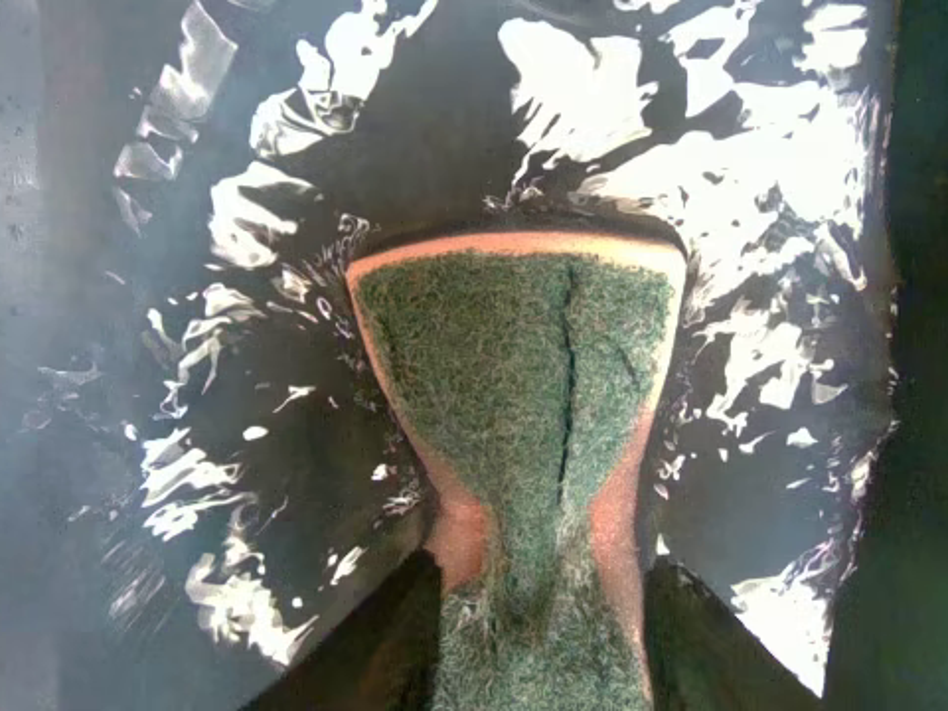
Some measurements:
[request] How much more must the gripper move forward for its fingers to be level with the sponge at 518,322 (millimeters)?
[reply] approximately 6 millimeters
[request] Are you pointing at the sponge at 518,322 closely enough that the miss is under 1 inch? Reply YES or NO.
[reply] NO
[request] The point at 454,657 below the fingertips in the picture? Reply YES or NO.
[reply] YES
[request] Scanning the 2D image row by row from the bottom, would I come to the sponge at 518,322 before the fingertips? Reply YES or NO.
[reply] NO
